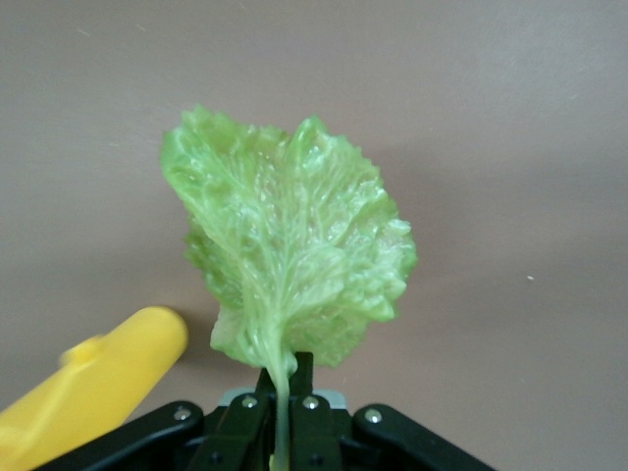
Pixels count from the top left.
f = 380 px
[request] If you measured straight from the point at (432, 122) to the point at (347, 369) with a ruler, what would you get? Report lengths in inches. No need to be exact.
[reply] 7 in
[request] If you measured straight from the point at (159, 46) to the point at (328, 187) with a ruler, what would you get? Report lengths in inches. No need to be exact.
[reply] 7 in
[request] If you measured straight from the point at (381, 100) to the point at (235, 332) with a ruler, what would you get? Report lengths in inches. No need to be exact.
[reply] 7 in
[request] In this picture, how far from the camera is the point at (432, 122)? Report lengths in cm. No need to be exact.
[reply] 24 cm
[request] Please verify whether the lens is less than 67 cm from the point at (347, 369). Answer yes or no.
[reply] Yes
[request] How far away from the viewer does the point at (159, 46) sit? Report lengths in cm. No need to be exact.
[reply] 25 cm
